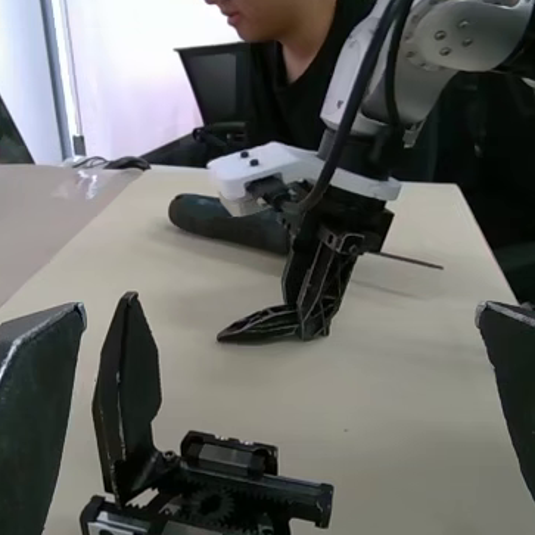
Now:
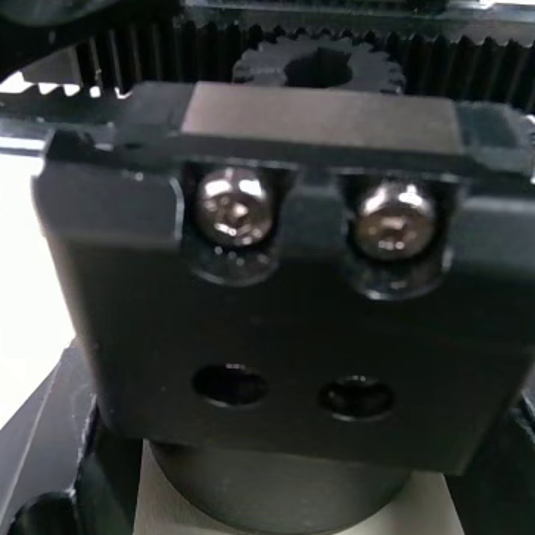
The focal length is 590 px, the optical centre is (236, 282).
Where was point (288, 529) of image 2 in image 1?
out of view
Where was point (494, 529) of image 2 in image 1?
out of view
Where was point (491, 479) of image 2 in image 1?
out of view
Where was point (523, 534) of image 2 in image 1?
out of view
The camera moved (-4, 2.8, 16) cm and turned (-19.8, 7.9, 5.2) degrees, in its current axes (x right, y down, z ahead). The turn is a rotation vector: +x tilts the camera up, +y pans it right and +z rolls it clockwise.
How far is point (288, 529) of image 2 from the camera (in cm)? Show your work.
Same point in image 1: out of view, so can't triangulate
Estimated depth ≈ 7.5 cm
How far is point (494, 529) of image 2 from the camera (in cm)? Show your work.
Same point in image 1: out of view, so can't triangulate
Estimated depth ≈ 6.7 cm
